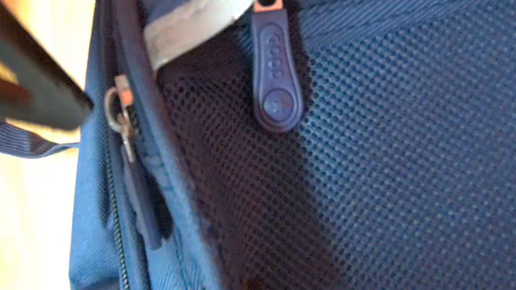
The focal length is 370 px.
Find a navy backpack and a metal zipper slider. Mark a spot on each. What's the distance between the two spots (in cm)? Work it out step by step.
Navy backpack: at (419, 208), depth ≈ 9.6 cm
Metal zipper slider: at (277, 88), depth ≈ 9.8 cm
Difference across the image ≈ 4.7 cm
Depth difference = 9.8 - 9.6 = 0.2 cm
Total distance = √(difference across the image² + depth difference²) = √(4.7² + 0.2²) = 4.7 cm
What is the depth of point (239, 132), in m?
0.099
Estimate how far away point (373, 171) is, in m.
0.098
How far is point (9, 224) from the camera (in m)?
0.257
